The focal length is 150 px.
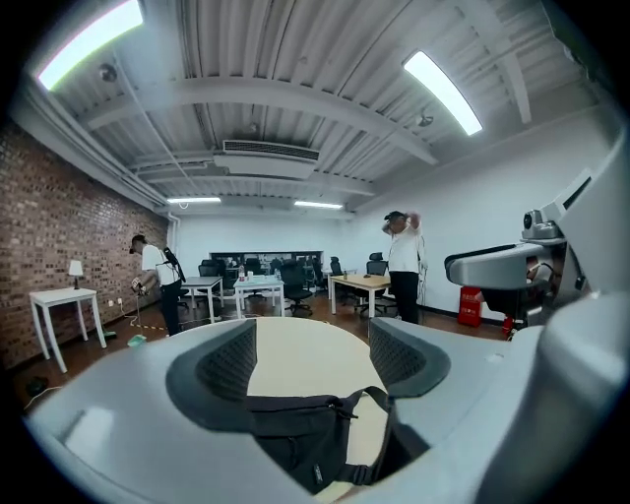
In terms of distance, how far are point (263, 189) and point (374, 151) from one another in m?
2.78

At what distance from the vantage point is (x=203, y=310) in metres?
2.65

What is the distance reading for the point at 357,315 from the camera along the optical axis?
104.50 inches

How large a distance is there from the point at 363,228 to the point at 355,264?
43.57 inches

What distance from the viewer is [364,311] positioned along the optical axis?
2.83 meters

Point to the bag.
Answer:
(313, 442)

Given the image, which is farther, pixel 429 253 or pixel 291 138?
pixel 429 253

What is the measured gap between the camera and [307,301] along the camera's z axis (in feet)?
11.98

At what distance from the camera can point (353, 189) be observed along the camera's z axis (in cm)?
327.2

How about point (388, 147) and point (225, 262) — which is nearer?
point (388, 147)

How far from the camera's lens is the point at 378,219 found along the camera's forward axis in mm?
3596

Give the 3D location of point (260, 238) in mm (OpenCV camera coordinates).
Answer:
(-1626, -286, 4243)

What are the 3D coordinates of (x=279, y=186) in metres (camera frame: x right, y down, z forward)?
(-0.914, -1.562, 3.536)

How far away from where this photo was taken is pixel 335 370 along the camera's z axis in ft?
1.41

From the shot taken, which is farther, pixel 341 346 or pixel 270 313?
pixel 270 313

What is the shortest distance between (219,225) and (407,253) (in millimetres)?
4474

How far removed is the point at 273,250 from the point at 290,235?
0.71m

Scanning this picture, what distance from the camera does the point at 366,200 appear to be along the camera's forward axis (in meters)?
3.83
